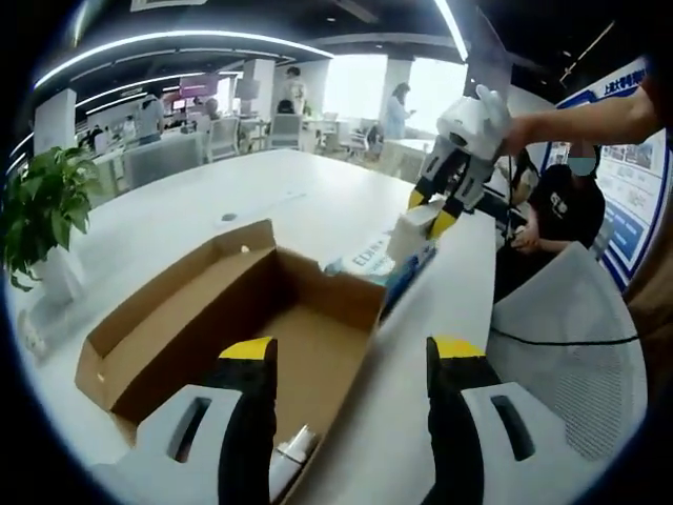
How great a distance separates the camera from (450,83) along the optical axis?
125.64 inches

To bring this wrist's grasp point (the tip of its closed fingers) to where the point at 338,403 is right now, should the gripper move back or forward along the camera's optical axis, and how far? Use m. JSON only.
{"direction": "forward", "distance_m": 0.076}

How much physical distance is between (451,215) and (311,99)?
5.939 meters

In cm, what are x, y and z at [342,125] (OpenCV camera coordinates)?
(-7.9, -246.8, 417.1)

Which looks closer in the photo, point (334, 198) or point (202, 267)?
point (202, 267)

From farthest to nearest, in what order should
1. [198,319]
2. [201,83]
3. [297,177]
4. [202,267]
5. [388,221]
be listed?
[201,83]
[297,177]
[388,221]
[202,267]
[198,319]

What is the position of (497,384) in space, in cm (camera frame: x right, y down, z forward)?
(5.6, 5.2, 5.6)

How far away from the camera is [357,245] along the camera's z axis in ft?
1.525

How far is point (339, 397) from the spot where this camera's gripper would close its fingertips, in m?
0.145

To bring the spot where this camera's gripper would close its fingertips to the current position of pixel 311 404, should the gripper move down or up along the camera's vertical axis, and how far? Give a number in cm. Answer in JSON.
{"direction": "down", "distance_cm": 12.3}

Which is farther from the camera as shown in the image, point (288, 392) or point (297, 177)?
point (297, 177)

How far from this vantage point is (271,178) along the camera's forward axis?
753 mm

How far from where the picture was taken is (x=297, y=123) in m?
2.718

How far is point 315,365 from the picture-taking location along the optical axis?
23.7 cm

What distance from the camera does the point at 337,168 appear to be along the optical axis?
93.7 centimetres

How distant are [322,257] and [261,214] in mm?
221

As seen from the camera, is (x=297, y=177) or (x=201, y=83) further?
(x=201, y=83)

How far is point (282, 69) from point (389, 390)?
6888 millimetres

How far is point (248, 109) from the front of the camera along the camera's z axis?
10.771ft

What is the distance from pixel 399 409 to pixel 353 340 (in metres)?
0.111

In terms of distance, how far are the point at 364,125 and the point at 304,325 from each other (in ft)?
14.887

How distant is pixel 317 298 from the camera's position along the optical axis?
11.39 inches

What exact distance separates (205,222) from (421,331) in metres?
0.513

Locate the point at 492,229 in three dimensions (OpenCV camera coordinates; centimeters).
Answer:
(50.1, -5.1, 64.5)

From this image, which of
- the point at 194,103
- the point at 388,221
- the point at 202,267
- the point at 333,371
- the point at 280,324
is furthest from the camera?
the point at 194,103

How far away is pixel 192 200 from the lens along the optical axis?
1.810 feet

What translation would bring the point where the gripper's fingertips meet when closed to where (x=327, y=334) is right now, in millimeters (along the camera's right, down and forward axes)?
(-22, 67, 153)
